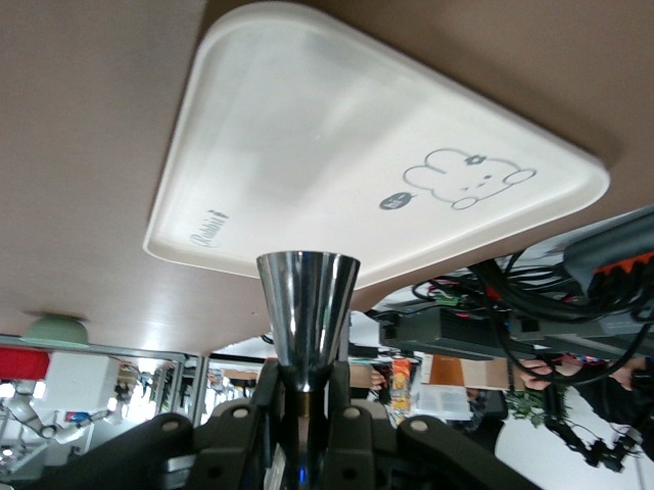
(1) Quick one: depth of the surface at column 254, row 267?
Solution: About 0.411 meters
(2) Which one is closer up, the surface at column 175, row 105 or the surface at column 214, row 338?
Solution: The surface at column 175, row 105
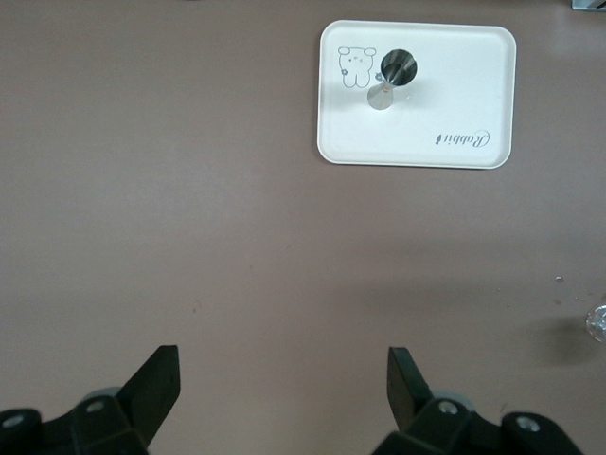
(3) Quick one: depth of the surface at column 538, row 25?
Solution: About 0.579 meters
